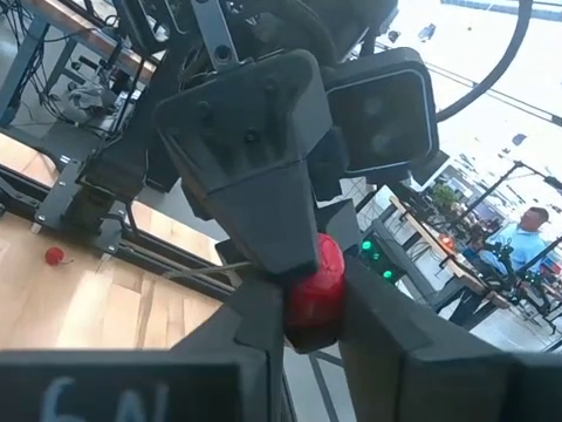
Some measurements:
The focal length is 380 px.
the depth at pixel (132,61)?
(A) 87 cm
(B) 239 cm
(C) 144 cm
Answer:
C
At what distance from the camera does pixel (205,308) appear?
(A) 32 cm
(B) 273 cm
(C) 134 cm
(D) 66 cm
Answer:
D
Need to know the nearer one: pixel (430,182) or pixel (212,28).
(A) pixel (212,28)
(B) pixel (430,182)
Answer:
A
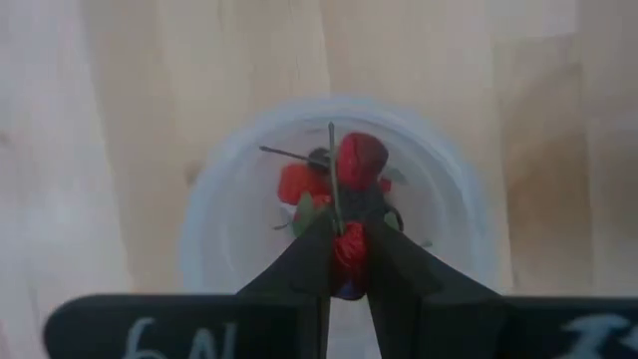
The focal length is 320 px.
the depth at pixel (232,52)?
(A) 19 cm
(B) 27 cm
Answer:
A
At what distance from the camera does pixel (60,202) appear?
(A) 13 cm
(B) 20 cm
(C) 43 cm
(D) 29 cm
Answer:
B
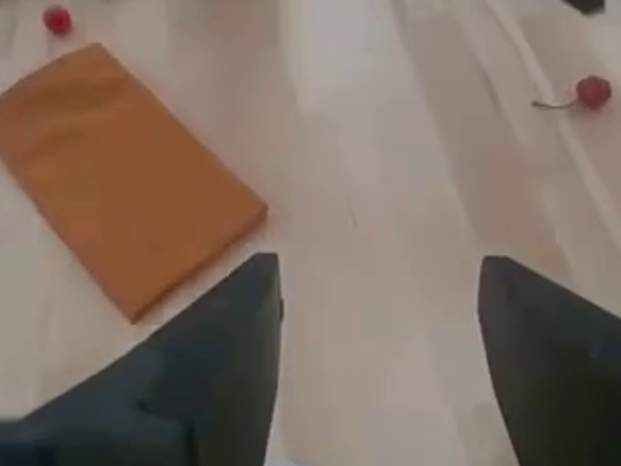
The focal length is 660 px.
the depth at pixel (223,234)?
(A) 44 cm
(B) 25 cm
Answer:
A
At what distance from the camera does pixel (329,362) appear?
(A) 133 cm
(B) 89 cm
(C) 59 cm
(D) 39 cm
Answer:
D
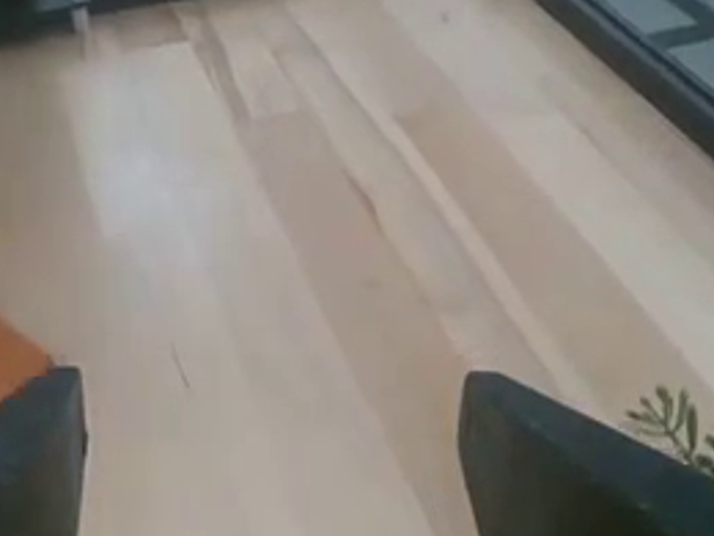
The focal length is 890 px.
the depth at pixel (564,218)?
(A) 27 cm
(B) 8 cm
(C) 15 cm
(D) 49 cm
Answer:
D
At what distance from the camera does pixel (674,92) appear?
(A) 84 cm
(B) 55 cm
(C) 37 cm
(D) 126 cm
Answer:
B
